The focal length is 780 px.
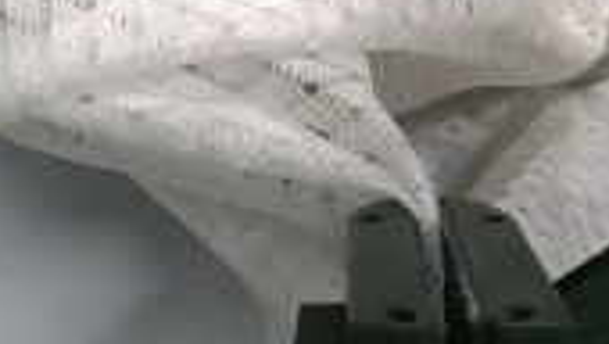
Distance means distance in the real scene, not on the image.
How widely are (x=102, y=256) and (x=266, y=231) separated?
5.5 centimetres

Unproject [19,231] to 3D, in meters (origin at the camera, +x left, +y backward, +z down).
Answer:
(0.055, -0.155, 0.012)

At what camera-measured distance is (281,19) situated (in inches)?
4.43

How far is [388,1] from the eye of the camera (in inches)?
4.89

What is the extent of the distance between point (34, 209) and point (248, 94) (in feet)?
0.232

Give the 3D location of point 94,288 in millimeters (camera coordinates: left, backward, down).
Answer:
(40, -154, 23)

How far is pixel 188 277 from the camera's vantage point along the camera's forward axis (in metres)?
0.162

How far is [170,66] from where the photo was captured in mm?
107

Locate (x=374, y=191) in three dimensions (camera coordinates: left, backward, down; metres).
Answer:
(-0.010, -0.104, 0.003)

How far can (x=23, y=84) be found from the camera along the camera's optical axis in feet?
0.363

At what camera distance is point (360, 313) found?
0.077 metres

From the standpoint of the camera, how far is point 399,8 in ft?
0.412

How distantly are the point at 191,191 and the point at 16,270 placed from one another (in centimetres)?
5.6

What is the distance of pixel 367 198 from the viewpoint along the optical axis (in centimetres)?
10.5

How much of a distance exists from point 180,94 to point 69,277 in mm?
63

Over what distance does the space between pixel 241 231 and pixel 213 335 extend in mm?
45

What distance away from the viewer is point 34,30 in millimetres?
112
